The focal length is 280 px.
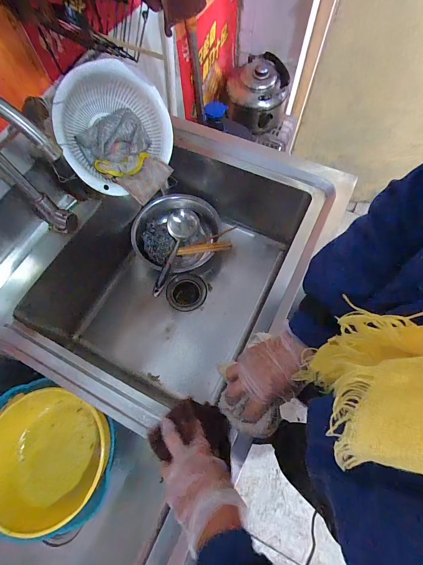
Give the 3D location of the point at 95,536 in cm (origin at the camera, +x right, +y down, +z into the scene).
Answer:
(-24.1, 53.0, 57.6)

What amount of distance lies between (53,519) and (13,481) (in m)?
0.095

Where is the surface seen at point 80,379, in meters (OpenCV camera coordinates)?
(-0.215, 0.159, 0.452)

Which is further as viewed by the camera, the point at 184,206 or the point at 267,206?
the point at 184,206

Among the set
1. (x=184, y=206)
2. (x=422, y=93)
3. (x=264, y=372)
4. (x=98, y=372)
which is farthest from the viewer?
(x=422, y=93)

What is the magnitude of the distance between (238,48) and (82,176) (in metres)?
0.879

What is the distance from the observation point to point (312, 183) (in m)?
0.583

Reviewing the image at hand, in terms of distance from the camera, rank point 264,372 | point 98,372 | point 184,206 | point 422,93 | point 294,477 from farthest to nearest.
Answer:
point 422,93
point 184,206
point 294,477
point 98,372
point 264,372

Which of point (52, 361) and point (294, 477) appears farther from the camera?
point (294, 477)

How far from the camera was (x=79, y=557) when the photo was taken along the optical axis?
0.558 metres

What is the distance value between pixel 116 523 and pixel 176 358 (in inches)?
14.24

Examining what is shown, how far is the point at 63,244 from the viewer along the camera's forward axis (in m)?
0.579

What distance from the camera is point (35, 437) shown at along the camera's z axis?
509 mm

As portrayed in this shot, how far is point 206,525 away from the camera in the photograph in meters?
0.284

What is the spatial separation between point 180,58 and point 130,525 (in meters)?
1.194

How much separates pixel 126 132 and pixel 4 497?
26.94 inches

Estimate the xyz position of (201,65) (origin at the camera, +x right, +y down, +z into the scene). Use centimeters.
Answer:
(-3.3, -72.1, 91.9)

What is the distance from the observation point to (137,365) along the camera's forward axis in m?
0.656

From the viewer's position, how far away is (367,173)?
3.713 feet

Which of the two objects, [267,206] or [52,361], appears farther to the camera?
[267,206]

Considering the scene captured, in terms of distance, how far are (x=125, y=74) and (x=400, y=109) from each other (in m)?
0.929

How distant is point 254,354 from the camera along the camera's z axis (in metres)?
0.392

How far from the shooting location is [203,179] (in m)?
0.697
